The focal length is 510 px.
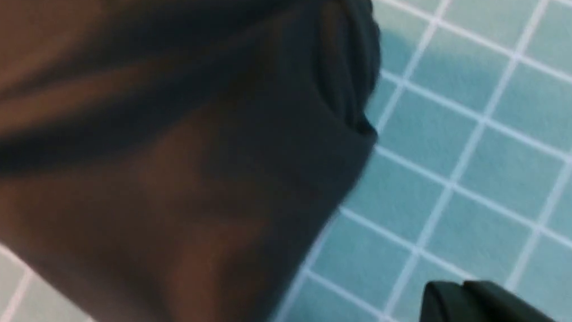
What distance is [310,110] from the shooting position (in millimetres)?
289

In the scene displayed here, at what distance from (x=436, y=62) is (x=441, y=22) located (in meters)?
0.02

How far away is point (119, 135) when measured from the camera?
0.30 meters

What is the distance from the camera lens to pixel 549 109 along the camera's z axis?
0.28m

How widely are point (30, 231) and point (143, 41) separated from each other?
0.442 feet

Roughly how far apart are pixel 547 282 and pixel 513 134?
81mm

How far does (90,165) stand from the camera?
1.005ft

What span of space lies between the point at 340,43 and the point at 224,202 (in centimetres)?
11.0

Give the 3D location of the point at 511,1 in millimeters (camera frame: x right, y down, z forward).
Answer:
(128, -90, 300)

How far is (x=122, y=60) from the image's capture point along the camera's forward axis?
30.1 centimetres

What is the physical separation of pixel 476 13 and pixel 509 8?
0.02 meters

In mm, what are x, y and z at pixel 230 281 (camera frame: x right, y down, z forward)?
(-32, 68, 287)

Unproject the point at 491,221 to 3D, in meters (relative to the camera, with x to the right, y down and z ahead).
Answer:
(0.110, 0.033, 0.277)

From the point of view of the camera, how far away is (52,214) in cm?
30.7

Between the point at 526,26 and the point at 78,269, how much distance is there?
0.967 ft

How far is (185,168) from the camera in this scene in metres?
0.30

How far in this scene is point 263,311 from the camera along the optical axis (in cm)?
28.3

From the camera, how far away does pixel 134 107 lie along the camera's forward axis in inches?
11.77
